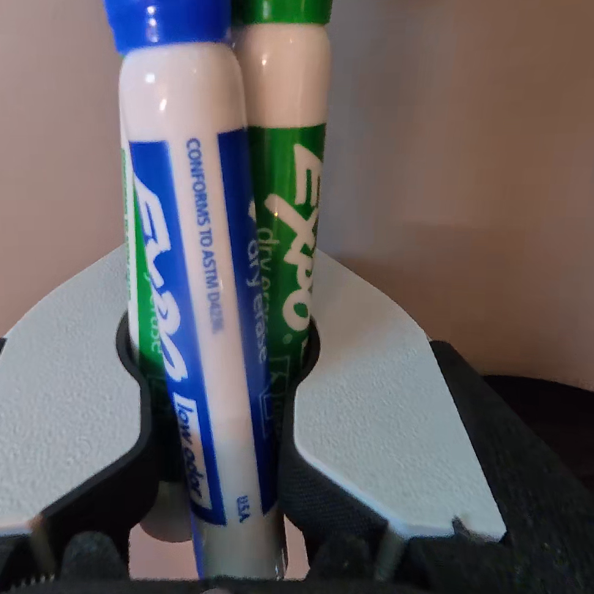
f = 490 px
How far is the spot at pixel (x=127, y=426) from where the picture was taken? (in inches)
It's 2.9 inches away.
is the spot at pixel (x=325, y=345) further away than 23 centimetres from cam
No.
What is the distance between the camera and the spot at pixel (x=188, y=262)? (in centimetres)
The depth is 6.7 centimetres.
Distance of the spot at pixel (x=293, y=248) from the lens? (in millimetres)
It's 83 millimetres away.
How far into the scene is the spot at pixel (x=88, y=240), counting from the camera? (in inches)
Its depth is about 5.7 inches.
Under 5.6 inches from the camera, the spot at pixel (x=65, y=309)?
Yes.
